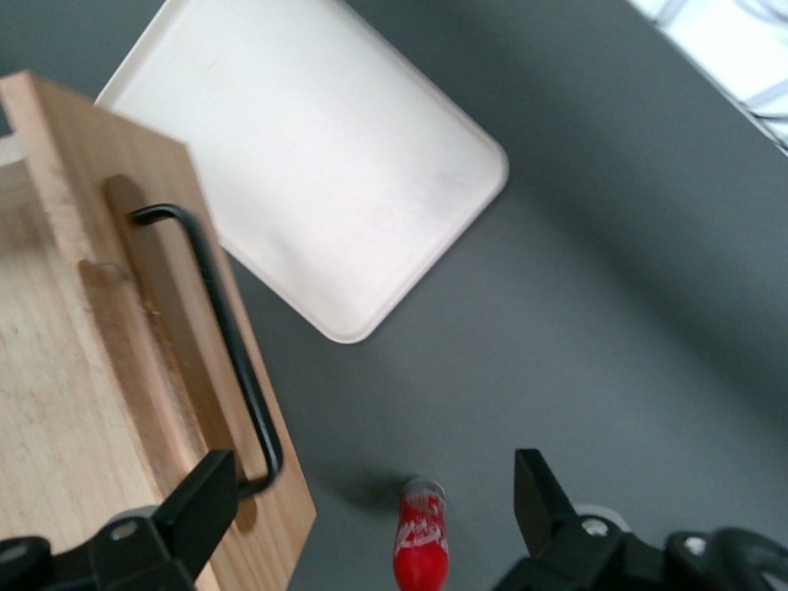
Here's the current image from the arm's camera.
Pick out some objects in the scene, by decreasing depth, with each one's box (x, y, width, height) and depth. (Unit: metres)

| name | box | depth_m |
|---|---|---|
| white plastic tray | [97, 0, 410, 342] | 0.505 |
| red soda bottle | [394, 479, 55, 112] | 0.420 |
| wooden drawer | [0, 73, 315, 517] | 0.198 |

